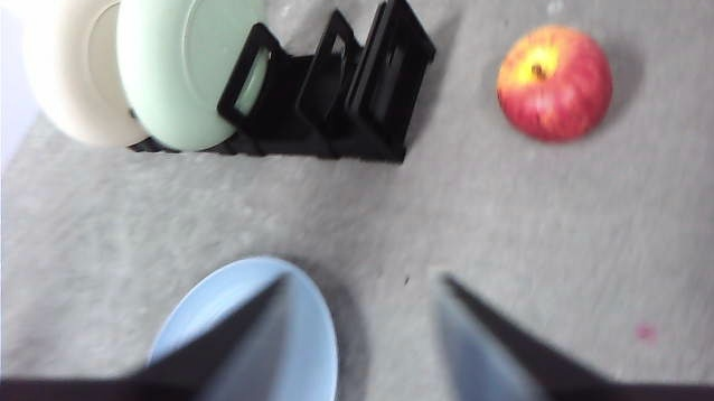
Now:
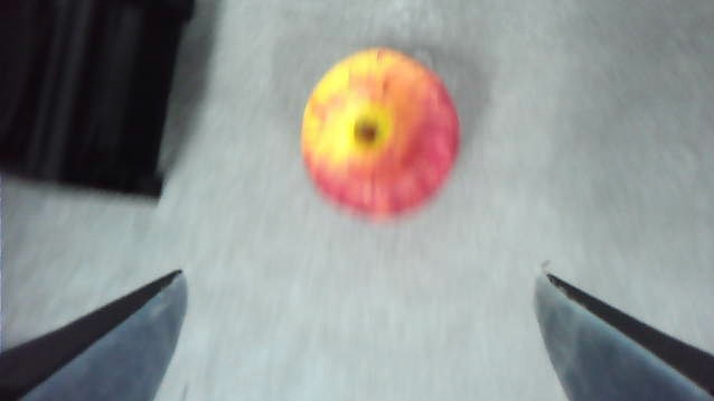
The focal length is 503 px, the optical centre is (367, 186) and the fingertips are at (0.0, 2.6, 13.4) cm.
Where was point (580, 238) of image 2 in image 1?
out of view
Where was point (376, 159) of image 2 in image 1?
[546, 81]
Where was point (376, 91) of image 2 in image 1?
[546, 43]
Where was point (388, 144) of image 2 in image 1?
[554, 72]
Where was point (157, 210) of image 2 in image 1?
[399, 170]
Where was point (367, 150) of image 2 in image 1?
[540, 79]
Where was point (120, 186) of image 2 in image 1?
[383, 139]
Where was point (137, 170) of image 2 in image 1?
[392, 137]
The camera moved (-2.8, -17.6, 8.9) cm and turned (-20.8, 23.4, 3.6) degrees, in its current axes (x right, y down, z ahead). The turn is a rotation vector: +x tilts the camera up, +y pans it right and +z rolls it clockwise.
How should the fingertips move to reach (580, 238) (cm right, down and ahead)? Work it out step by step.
Same point in image 1: out of view, so can't triangulate
Estimated depth ≈ 25.3 cm
Right of the camera = (x - centre x) * depth / focal length = (580 - 367) * 25.3 / 503 = 10.7 cm
Down from the camera = (y - centre y) * depth / focal length = (238 - 186) * 25.3 / 503 = 2.6 cm
From the fingertips = (right, down, depth) - fingertips = (10.7, 2.6, 25.3) - (0.0, 2.6, 13.4) = (10.7, 0.0, 11.9) cm
Between the fingers? no
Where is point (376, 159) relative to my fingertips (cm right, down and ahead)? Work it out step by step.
Same point in image 1: (546, 81)
Lens distortion: small
Without the rotation = (546, 81) rotated by (20.8, -23.4, -3.6) degrees = (328, -130)
Parallax in y = -130 - 159 = -289 px
Pixels from centre = -130 - 186 = -316 px
Depth = (focal length * move down - pixels from centre * move ahead) / parallax = (503 * (-17.6) - (-316) * 8.9) / (-289) = (-8852.8 - (-2812.4)) / (-289) = -6040.4 / (-289) = 20.9 cm
Right of the camera = (x - centre x) * depth / focal length = (376 - 367) * 20.9 / 503 = 0.4 cm
Down from the camera = (y - centre y) * depth / focal length = (159 - 186) * 20.9 / 503 = -1.1 cm
From the fingertips = (right, down, depth) - fingertips = (0.4, -1.1, 20.9) - (0.0, 2.6, 13.4) = (0.4, -3.7, 7.5) cm
Between the fingers? no
